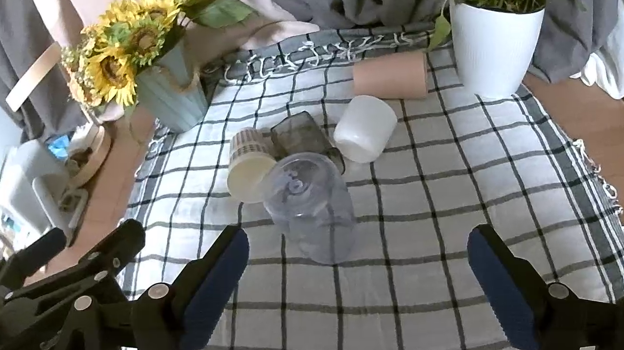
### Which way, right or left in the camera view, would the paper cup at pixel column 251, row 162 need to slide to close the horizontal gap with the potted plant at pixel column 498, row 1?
Right

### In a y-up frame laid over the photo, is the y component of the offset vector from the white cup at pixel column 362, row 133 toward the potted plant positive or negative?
Positive

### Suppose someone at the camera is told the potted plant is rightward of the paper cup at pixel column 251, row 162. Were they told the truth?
Yes

